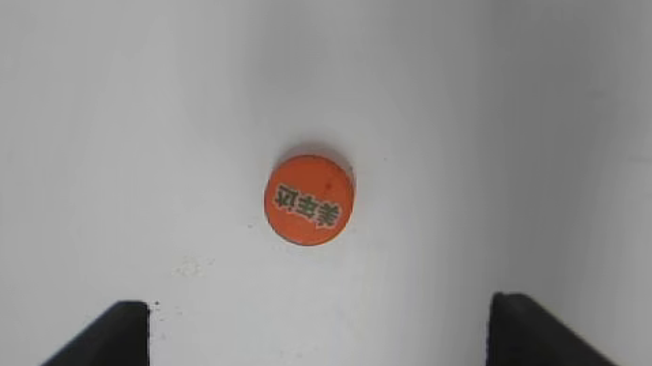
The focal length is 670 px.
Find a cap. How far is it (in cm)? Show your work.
Location: (312, 196)
Edges: (309, 154), (309, 245)
Apparent span = 245 − 154 = 91 px
True span ≈ 2.9 cm
Distance from the camera = focal length × true span ÷ apparent span = 670 × 2.9 ÷ 91 = 21.4 cm
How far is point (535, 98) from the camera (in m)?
0.210
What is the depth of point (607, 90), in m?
0.207
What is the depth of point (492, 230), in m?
0.221
